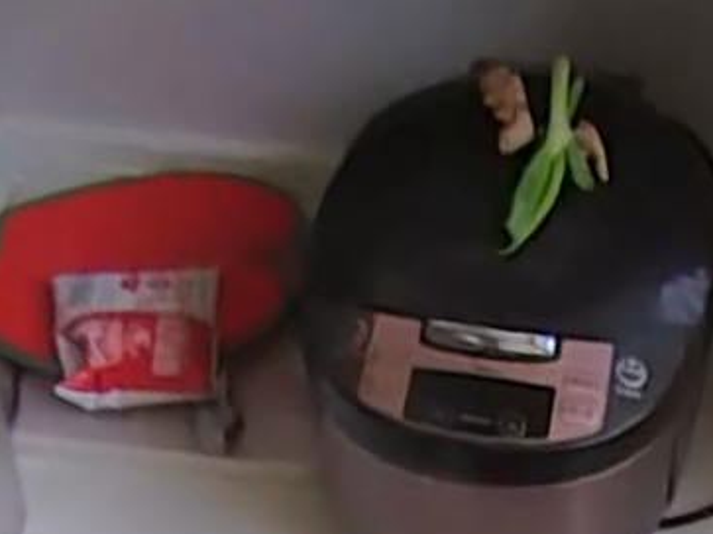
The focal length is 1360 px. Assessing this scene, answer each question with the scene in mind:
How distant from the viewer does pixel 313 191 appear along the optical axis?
120.9 cm

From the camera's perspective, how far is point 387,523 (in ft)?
3.052

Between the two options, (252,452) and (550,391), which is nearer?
(550,391)

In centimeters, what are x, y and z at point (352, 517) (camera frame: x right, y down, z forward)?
(-0.3, 17.2, 93.8)

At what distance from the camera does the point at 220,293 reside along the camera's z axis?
1.078m

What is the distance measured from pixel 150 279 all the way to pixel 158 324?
0.207 feet

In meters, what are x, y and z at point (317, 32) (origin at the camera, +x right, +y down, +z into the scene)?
(-0.031, -0.192, 1.130)

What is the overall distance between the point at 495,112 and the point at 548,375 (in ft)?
0.633

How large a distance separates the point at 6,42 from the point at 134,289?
0.344 meters

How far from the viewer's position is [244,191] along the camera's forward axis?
3.951 ft

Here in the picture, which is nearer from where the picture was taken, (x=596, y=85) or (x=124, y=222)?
(x=596, y=85)

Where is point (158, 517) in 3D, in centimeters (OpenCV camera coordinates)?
(-13.4, 17.0, 94.1)

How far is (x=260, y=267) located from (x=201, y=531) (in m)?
0.230

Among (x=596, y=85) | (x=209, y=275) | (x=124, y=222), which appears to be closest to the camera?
(x=596, y=85)

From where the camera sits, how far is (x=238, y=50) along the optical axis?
1.176 metres

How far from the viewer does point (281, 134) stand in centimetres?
120.1

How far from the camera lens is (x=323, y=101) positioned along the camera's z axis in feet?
3.824

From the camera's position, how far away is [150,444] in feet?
3.246

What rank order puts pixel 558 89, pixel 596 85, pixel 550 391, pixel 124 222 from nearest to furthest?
1. pixel 550 391
2. pixel 558 89
3. pixel 596 85
4. pixel 124 222

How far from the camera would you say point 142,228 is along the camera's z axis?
1.140 metres

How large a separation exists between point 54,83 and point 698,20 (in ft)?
1.945

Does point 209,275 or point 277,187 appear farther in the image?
point 277,187

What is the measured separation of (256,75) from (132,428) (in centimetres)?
34.4
